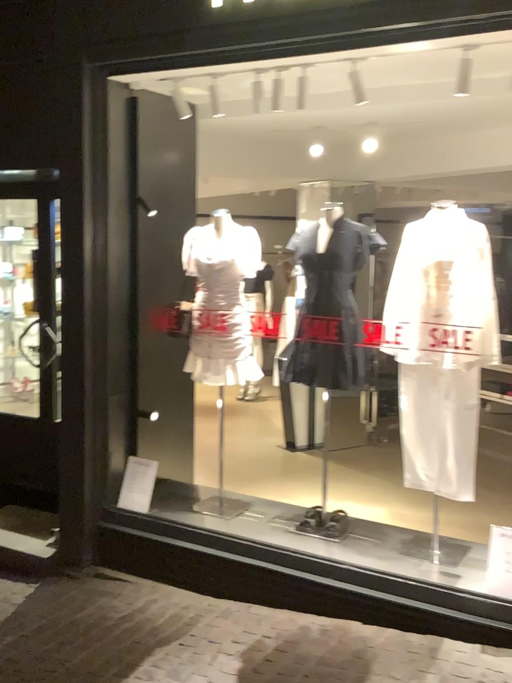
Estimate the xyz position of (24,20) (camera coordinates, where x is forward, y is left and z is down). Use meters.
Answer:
(4.49, 1.33, -1.85)

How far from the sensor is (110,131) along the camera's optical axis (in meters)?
4.34

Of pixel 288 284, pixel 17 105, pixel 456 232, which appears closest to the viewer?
pixel 456 232

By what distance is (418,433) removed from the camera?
3.99 meters

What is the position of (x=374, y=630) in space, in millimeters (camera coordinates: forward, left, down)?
(3626, -530, 1297)

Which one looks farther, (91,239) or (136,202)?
(136,202)

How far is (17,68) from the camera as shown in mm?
4576

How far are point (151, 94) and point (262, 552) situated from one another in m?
2.67

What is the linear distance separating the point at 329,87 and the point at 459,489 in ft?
7.20

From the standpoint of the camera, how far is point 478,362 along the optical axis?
12.8ft

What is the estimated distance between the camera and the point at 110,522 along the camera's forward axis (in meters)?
4.52

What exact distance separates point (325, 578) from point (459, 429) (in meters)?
0.98

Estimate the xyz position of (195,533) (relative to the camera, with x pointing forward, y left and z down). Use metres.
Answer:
(4.31, 0.33, 1.04)

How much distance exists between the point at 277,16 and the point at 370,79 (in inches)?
26.5

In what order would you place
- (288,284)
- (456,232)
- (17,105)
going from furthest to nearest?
(17,105) → (288,284) → (456,232)

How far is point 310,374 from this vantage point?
4.14 metres

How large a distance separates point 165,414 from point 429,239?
2070mm

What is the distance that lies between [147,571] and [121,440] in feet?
2.58

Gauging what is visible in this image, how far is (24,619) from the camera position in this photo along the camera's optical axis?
3.90 metres

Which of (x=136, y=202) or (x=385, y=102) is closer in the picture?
(x=385, y=102)

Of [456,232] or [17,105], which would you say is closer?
[456,232]

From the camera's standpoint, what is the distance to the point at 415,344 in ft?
12.6

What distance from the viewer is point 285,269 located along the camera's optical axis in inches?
165
